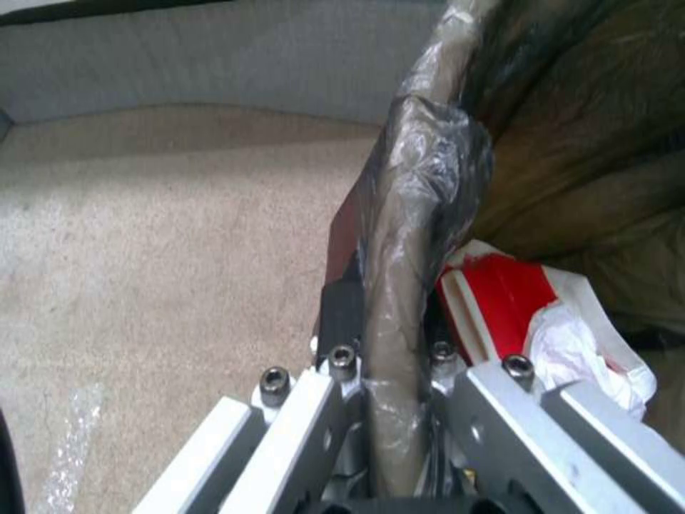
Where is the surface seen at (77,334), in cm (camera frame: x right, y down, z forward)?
(-38.1, 8.2, 50.0)

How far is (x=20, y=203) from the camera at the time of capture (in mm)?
625

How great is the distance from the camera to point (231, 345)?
1.559 ft

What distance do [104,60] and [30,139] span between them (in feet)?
0.804

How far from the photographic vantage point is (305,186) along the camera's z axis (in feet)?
1.902

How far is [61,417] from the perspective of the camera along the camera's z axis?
1.476 ft

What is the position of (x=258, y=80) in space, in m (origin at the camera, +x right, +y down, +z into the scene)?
(-0.145, -0.238, 0.617)

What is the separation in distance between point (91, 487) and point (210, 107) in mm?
510

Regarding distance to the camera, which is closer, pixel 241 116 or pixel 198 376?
pixel 198 376

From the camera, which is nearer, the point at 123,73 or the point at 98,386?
the point at 98,386

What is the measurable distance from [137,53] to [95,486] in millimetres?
504

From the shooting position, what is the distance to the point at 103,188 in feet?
2.042

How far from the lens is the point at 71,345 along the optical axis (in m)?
0.493

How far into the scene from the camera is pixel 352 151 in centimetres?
60.0

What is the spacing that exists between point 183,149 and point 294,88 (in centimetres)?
22.5

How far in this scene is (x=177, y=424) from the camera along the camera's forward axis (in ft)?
1.428

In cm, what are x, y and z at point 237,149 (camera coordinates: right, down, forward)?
(-18.6, -15.0, 63.3)

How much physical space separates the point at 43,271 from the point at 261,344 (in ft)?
1.265

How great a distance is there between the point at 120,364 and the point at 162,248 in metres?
0.145

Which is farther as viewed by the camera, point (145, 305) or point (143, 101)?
point (143, 101)

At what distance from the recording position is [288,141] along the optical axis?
2.060 feet
